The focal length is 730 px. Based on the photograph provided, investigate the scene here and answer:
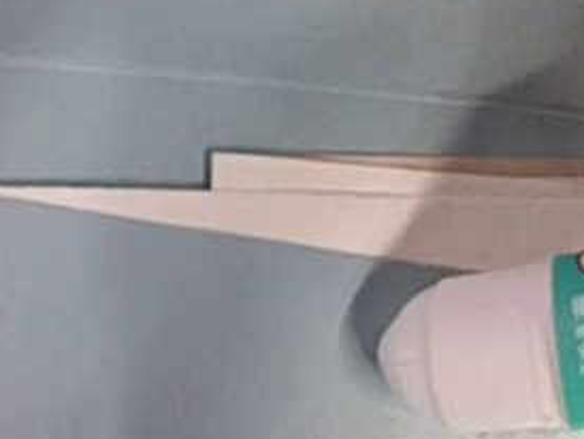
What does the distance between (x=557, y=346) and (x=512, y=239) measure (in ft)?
0.098

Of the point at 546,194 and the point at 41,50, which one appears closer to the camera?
the point at 41,50

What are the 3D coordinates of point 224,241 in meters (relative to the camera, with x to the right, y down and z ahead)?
(-0.009, 0.003, 0.095)

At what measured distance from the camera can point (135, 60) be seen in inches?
3.62

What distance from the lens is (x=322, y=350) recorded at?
0.098m

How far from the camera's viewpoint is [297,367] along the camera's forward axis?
0.320 ft

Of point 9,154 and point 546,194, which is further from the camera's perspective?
point 546,194

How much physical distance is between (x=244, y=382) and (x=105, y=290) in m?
0.022

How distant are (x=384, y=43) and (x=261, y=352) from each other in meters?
0.046

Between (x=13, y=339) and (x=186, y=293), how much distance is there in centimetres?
2.3

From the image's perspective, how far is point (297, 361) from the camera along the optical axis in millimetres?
97

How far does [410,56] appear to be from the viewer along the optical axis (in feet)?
0.331

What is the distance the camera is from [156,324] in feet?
0.302

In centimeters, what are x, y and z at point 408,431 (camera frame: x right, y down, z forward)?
(1.7, 3.1, 10.2)

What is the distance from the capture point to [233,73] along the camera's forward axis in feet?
0.315

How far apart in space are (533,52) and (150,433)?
77 mm

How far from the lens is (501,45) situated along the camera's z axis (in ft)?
0.335

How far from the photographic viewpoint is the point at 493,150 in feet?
0.351

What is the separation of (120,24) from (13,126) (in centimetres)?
1.9

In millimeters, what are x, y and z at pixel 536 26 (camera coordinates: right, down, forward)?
(36, -28, 100)
